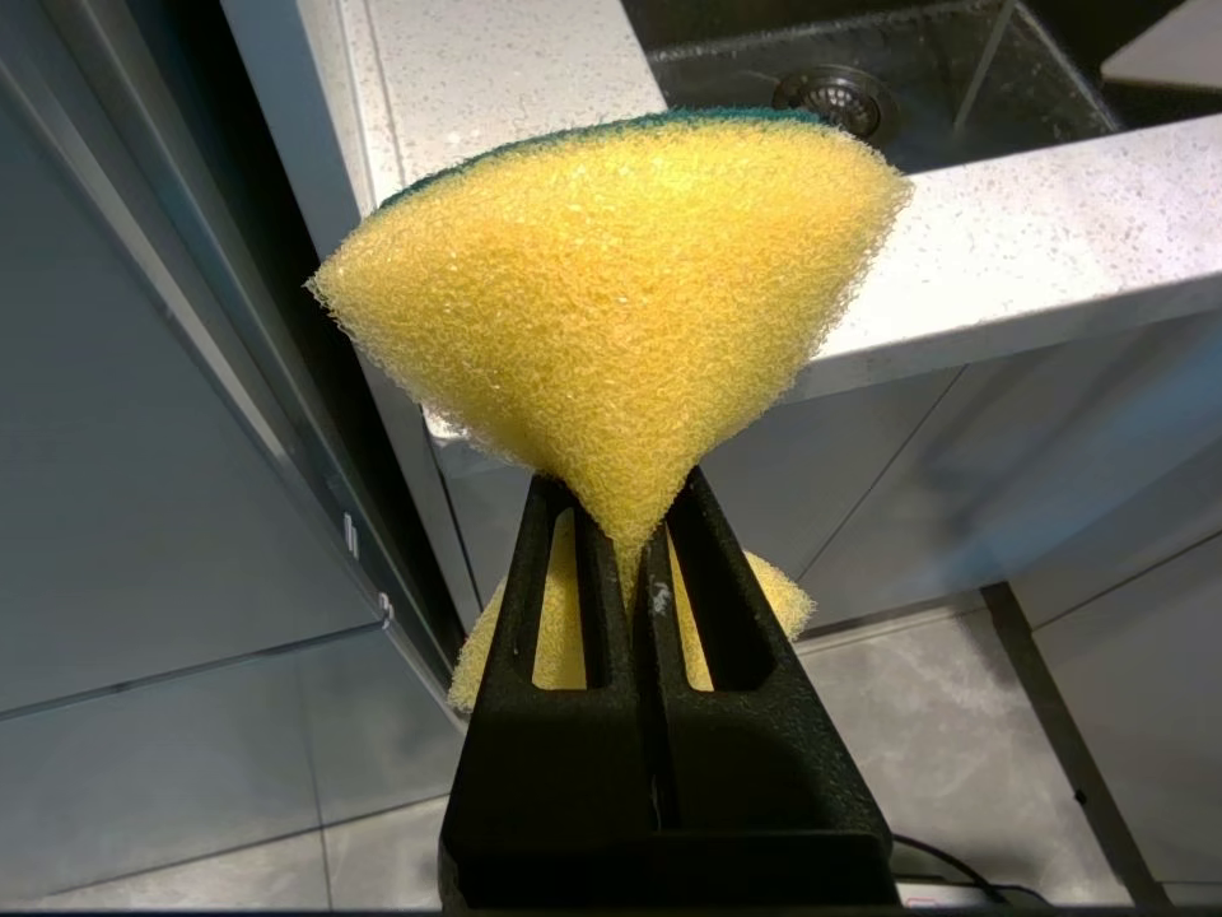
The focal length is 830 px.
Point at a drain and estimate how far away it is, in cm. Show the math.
Pixel: (830, 91)
Edge pixels: (785, 76), (896, 119)
Size in the image = sqrt((896 - 785)^2 + (119 - 76)^2) = 119 px
Real size ≈ 11.5 cm
Depth = focal length * real size / size in the image = 830 * 11.5 / 119 = 80.2 cm
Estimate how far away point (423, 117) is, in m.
0.465
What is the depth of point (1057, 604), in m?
0.950
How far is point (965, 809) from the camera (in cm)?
102.3
